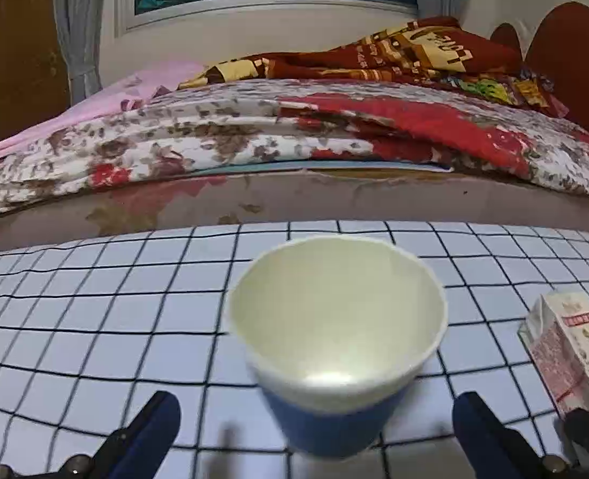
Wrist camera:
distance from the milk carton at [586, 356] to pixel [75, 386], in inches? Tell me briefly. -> Close to 11.9 in.
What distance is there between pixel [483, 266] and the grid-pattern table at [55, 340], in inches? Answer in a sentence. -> I'd say 13.7 in.
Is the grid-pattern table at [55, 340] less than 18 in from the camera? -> Yes.
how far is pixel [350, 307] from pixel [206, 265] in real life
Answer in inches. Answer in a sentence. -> They're about 6.1 in apart.
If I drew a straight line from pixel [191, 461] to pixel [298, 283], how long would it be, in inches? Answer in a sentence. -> My estimate is 3.9 in.
